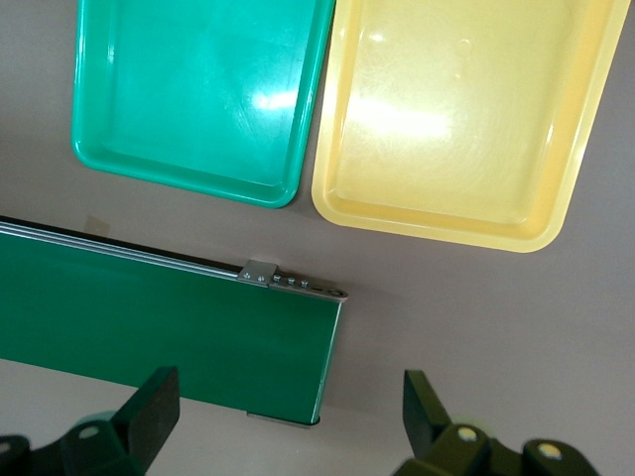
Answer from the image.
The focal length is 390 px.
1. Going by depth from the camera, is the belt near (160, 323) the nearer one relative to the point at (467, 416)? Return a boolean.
true
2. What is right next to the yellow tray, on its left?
A green tray is right next to it on the left.
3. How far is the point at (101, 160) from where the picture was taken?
42.1 cm
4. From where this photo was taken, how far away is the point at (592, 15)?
36.4 cm
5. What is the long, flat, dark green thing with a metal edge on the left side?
It looks like the end of a small conveyor belt.
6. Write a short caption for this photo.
Gripper view of two trays and a conveyor
